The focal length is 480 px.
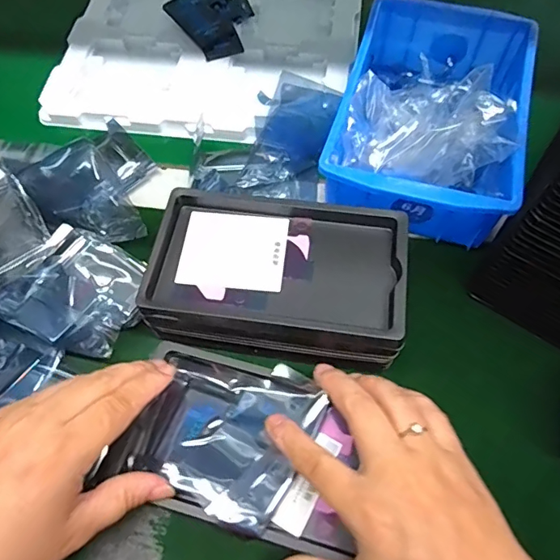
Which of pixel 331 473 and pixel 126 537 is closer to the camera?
pixel 331 473

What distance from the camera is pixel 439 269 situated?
0.362 m

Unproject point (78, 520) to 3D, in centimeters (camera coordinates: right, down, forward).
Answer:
(-9.6, 11.5, 23.0)

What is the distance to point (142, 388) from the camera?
259mm

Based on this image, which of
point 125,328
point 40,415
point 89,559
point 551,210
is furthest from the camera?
point 125,328

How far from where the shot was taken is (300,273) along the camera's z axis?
0.307m

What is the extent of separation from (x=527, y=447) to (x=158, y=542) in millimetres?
233

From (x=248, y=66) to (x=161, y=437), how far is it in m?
0.344

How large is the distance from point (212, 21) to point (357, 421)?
15.78 inches

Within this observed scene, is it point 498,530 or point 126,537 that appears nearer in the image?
point 498,530

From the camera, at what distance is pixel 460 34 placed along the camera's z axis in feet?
1.347

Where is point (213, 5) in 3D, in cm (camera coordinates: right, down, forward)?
(-6.6, -27.2, 47.2)

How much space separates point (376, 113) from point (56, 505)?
1.044 ft

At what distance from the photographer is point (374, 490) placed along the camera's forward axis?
231 millimetres

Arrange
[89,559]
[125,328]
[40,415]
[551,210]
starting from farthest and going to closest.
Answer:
[125,328] → [89,559] → [551,210] → [40,415]

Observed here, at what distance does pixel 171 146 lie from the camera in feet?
1.429

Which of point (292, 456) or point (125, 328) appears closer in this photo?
point (292, 456)

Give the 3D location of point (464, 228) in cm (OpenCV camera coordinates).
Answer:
(13.0, -3.6, 34.1)

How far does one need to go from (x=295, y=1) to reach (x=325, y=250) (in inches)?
12.91

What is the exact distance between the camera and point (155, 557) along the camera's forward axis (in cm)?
28.3

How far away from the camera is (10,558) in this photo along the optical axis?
20.8 cm

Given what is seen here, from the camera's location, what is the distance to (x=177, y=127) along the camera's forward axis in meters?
0.425

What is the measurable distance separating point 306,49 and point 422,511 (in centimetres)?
40.4
